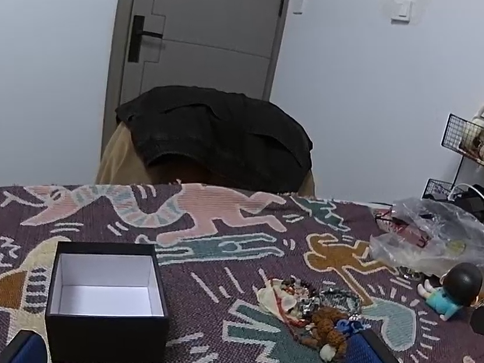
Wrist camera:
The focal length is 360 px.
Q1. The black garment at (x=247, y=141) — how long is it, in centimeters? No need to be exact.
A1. 48 cm

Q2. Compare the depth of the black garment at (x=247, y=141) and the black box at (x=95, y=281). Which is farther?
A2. the black garment

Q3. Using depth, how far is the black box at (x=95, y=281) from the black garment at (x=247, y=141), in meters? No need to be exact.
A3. 0.56 m

